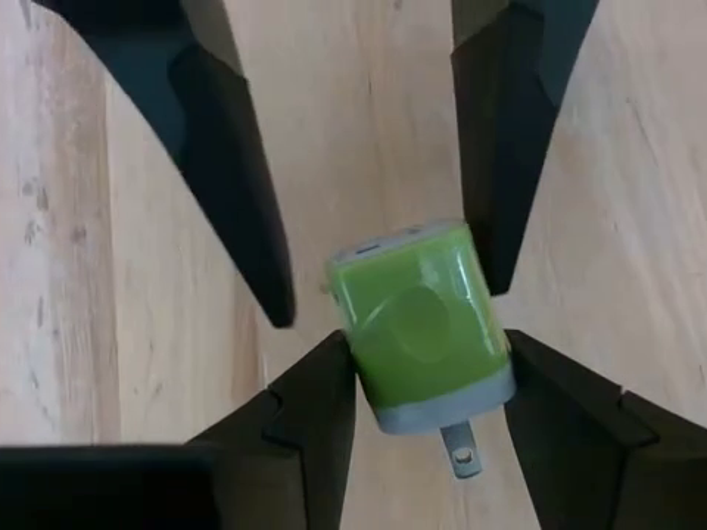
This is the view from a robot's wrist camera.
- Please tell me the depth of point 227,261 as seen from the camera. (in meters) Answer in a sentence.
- The distance from the camera to point 227,261 is 0.156 meters.
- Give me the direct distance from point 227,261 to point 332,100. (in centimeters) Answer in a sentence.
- Point 227,261 and point 332,100 are 6.3 centimeters apart.
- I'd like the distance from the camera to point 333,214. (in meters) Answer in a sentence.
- In camera coordinates, point 333,214 has a depth of 0.153 meters.
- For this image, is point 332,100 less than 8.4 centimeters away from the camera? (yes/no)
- no
